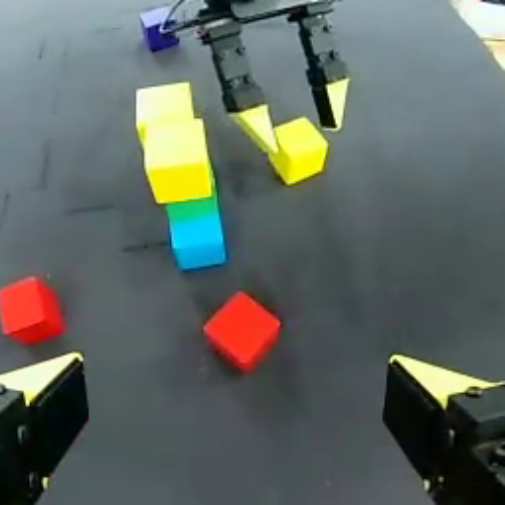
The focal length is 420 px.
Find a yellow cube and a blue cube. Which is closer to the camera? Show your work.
Yellow cube: at (300, 156), depth ≈ 27.5 cm
Blue cube: at (196, 235), depth ≈ 24.1 cm
Comparison: 24.1 < 27.5
Closer to the camera: blue cube
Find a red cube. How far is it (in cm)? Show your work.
Pixel: (243, 330)
Endpoints: (219, 310), (265, 350)
Size in pixels = sqrt((265 - 219)^2 + (350 - 310)^2) = 61 px
Real size ≈ 3.3 cm
Distance = focal length * real size / size in pixels = 420 * 3.3 / 61 = 22.7 cm
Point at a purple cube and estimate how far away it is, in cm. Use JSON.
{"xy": [150, 22], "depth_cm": 36.3}
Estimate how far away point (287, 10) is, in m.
0.255
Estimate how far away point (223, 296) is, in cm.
25.5
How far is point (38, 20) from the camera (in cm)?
44.1
